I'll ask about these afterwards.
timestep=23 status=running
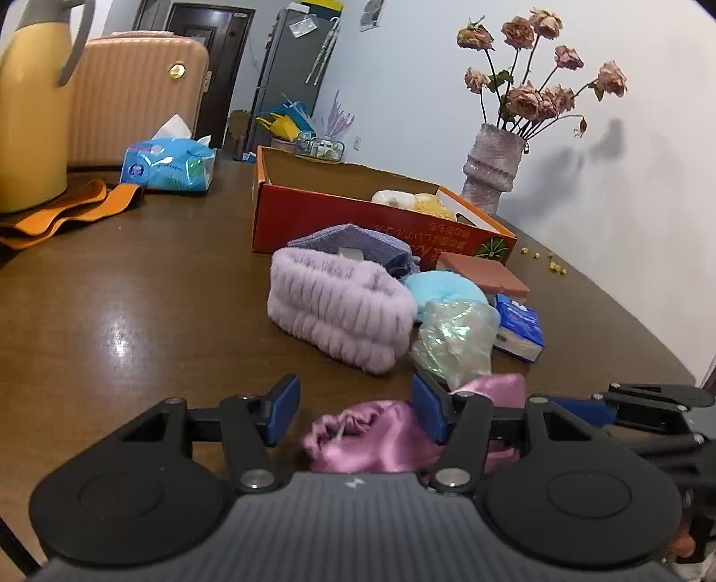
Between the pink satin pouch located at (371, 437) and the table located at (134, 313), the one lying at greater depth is the table.
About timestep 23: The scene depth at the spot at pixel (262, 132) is 2.715 meters.
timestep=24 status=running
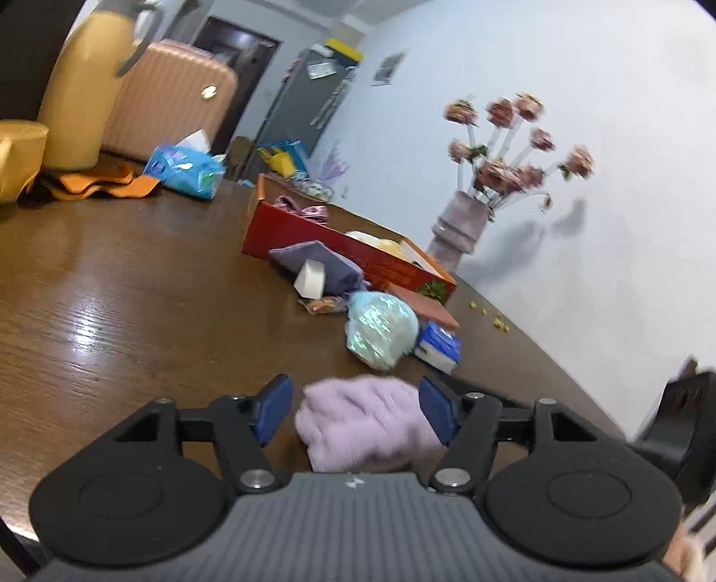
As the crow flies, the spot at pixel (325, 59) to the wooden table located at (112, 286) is 3.272 meters.
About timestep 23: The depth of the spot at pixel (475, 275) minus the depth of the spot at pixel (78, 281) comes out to 0.145 meters.
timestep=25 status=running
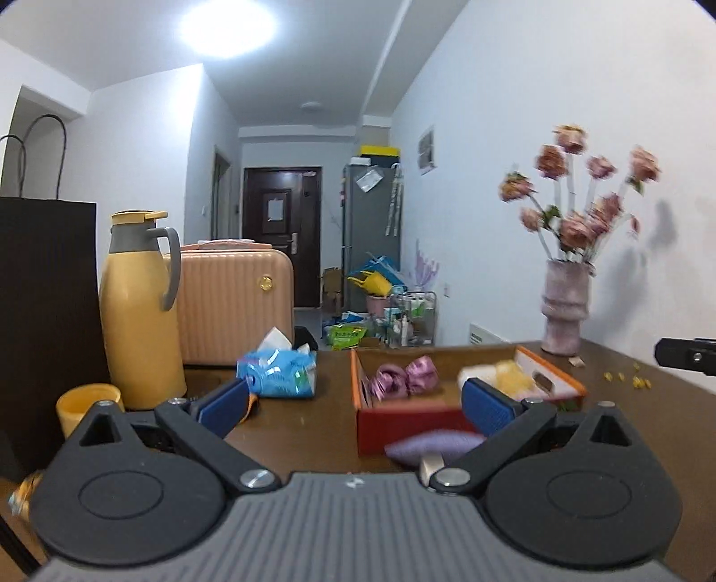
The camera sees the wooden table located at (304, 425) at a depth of 0.451 meters.
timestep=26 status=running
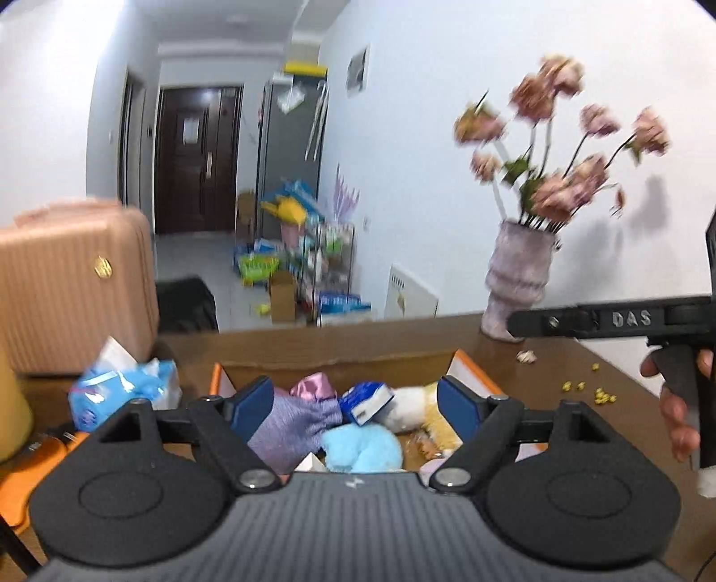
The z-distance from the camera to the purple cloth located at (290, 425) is 0.316 meters.
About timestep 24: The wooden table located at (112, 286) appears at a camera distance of 0.216 meters.
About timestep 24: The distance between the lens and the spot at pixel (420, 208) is 1.447 meters.
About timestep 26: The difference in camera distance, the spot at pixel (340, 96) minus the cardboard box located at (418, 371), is 1.805 meters.
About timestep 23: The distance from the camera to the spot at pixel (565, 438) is 0.074 meters.
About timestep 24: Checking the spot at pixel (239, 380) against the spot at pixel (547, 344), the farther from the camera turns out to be the spot at pixel (547, 344).
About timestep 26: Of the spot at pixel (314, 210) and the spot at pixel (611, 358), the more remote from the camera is the spot at pixel (314, 210).
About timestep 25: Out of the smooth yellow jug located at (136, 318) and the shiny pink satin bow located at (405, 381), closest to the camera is the smooth yellow jug.
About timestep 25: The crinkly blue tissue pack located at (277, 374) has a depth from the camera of 0.524 meters.
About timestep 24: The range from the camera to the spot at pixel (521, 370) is 0.540 meters.
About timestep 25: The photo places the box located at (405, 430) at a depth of 0.373 meters.
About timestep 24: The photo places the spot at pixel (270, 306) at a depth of 0.323 meters.
